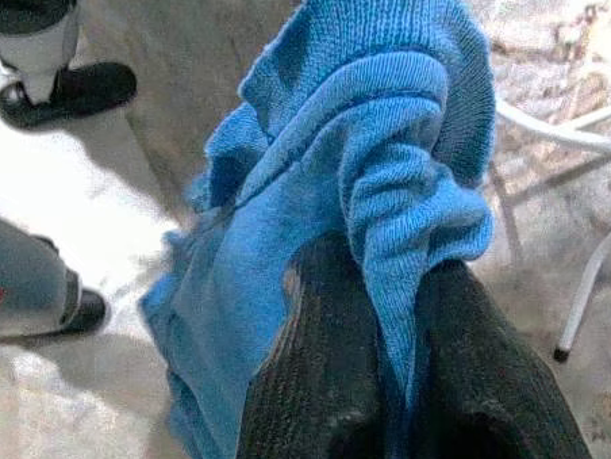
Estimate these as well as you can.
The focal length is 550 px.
- How much distance separates the camera from point (8, 22)?
- about 46.6 centimetres
- How far from the camera would you say point (365, 298) is?
- about 7.1 centimetres
- How far into the scene is point (6, 408), counting from the camera?
- about 76.5 centimetres
- From the camera, how far is point (249, 274)?
- about 11.4 centimetres
- In this image, which is closer: point (603, 234) or point (445, 290)?
- point (445, 290)
- What's the camera depth reading for point (35, 37)?
- about 49.3 centimetres
